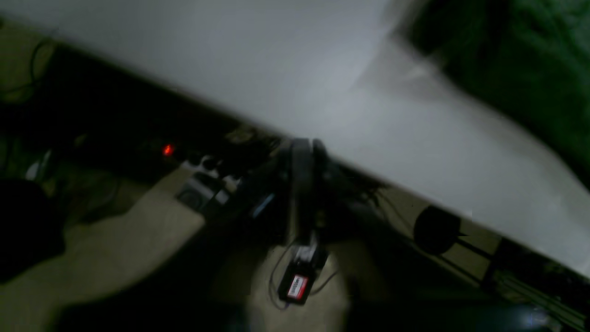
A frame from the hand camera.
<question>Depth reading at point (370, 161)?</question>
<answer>Estimated at 0.125 meters.</answer>
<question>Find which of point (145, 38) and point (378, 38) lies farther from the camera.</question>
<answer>Probably point (378, 38).</answer>
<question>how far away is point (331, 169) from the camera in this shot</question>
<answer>Approximately 0.090 meters.</answer>
